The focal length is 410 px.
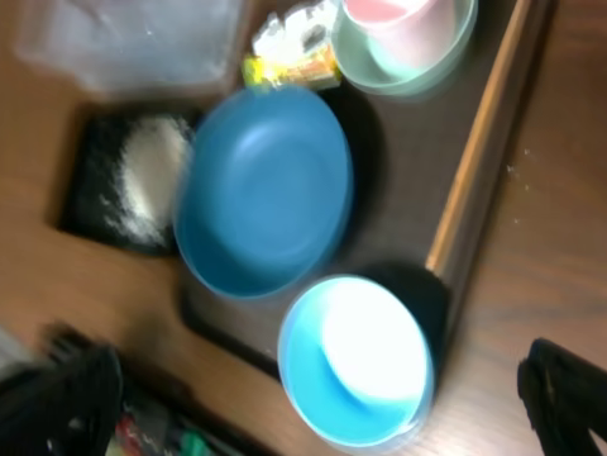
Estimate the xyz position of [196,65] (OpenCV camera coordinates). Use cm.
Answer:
(-13.0, -19.9, 50.3)

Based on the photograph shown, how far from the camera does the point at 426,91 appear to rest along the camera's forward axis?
348 mm

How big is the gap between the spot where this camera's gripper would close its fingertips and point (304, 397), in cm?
25.7

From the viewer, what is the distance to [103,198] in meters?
0.59

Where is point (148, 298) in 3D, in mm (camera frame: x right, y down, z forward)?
(-187, 85, 501)

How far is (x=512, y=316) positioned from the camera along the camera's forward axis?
286 millimetres

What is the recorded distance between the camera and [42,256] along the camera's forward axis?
2.162 ft

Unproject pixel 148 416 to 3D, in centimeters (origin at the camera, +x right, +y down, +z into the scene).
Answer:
(-16.6, 20.2, 44.3)

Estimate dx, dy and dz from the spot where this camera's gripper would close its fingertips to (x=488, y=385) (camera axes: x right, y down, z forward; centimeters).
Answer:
(13.0, 7.8, 19.3)

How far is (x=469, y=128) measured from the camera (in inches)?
12.71

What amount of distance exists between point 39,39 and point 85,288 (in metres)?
0.36

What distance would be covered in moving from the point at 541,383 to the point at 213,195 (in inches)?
15.63

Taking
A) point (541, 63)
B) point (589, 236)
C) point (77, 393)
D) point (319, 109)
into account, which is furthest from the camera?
point (319, 109)

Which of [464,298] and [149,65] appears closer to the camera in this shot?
[464,298]

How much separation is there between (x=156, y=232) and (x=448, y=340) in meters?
0.36

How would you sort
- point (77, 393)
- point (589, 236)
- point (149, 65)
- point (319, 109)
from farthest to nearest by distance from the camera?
point (149, 65) → point (319, 109) → point (589, 236) → point (77, 393)

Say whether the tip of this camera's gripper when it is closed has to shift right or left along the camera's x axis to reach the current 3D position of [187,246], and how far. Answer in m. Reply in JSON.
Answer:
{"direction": "left", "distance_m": 0.118}

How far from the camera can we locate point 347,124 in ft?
1.28

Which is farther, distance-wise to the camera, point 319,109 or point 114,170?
point 114,170

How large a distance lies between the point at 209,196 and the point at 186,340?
16.0 cm

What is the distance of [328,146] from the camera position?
0.39 metres

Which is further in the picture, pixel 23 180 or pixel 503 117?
pixel 23 180

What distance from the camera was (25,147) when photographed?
0.75 metres

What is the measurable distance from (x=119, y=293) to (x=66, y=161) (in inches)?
10.55

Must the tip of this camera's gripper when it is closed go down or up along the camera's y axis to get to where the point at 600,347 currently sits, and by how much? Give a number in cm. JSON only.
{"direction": "down", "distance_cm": 4.2}

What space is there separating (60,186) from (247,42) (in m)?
0.40

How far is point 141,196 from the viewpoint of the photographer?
540 millimetres
